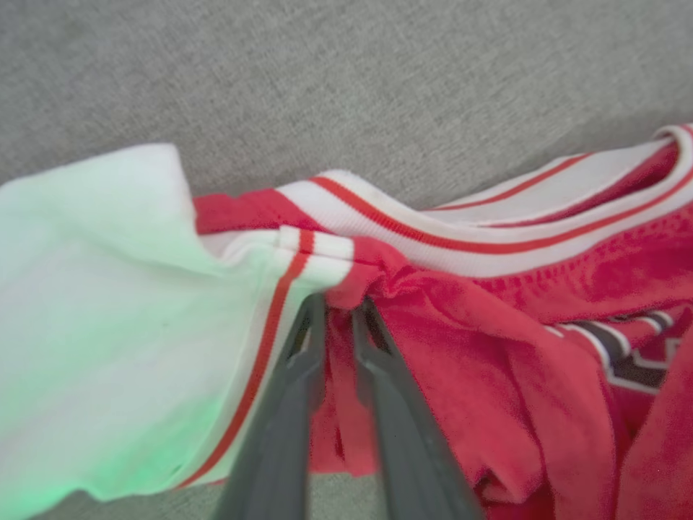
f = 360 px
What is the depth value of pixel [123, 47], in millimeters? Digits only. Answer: 102
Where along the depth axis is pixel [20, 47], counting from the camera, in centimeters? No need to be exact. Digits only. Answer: 10
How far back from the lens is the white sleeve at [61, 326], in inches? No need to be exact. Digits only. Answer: 4
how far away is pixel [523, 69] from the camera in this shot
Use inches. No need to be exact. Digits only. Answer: 5
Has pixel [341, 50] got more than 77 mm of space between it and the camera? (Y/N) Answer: Y
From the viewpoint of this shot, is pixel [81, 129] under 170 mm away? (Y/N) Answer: Y
